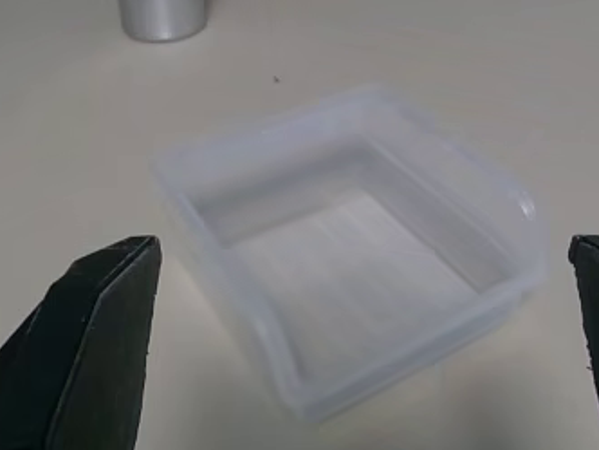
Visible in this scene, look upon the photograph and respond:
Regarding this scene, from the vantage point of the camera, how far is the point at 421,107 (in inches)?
13.00

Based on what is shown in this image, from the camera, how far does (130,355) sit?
104 millimetres

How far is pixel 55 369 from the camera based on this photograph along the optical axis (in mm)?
81

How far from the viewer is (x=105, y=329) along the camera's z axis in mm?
94

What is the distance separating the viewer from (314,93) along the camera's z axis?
343mm

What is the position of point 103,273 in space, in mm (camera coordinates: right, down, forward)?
(-27, 7, 99)

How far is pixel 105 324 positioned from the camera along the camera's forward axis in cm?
9.4

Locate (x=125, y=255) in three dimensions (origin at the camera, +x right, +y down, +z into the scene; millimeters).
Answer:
(-26, 5, 107)

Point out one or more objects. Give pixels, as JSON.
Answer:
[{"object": "box", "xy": [347, 246]}]

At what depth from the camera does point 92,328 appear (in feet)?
0.29

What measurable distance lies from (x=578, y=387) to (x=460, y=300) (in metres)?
0.05

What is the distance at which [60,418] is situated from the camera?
7.7 cm
